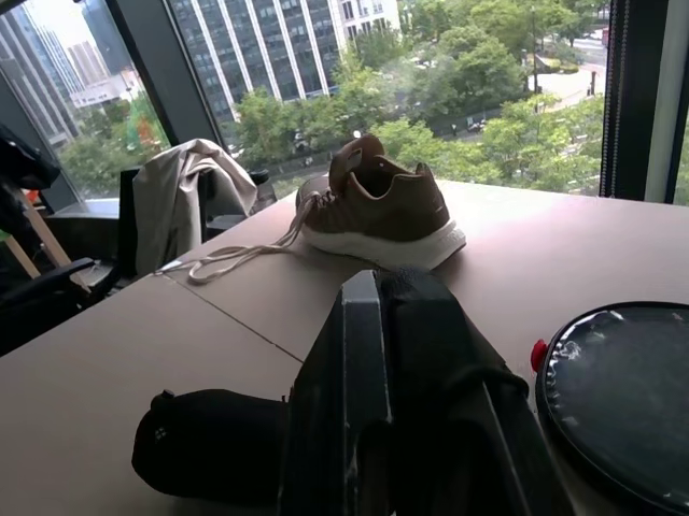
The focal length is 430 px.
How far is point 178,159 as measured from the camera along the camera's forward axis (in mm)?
911

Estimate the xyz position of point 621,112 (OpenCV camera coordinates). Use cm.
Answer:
(39.4, -20.7, 59.1)

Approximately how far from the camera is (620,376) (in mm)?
261

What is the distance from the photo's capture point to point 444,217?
0.398 meters

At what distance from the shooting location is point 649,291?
0.334 m

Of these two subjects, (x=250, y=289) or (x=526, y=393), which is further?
(x=250, y=289)

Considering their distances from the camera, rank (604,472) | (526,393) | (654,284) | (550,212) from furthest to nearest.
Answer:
(550,212), (654,284), (604,472), (526,393)

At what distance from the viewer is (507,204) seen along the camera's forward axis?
21.17 inches

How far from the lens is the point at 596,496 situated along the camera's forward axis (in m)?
0.221

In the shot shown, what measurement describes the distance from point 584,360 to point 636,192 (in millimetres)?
462

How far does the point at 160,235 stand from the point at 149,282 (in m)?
0.346

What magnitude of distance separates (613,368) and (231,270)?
446 millimetres

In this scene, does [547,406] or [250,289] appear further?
[250,289]

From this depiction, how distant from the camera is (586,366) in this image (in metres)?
0.273

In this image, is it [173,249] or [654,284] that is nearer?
[654,284]

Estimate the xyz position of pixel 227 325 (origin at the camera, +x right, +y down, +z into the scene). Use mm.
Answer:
(-122, 71, 459)

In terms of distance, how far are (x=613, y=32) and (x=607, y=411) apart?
545 millimetres

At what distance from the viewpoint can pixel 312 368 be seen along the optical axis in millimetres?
64

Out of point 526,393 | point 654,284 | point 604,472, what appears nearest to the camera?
point 526,393

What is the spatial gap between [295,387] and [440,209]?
1.156ft

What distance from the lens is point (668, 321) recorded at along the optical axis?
0.934 feet

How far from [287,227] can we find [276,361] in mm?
307

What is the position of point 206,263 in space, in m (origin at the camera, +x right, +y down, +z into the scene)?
(-0.195, 0.007, 0.617)
